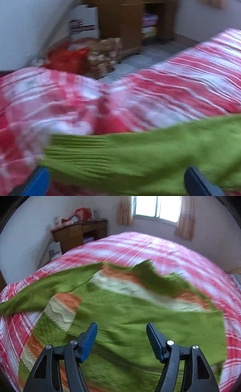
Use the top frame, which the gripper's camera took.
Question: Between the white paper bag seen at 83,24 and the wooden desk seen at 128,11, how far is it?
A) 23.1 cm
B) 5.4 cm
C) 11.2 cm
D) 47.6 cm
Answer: D

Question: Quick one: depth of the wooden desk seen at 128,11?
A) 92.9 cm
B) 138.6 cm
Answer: B

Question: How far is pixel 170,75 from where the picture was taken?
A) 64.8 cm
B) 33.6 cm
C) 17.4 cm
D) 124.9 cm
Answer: B

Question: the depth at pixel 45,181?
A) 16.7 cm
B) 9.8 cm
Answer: B

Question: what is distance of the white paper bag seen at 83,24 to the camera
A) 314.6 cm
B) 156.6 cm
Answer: B

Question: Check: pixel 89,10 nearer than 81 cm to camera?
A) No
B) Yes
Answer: A

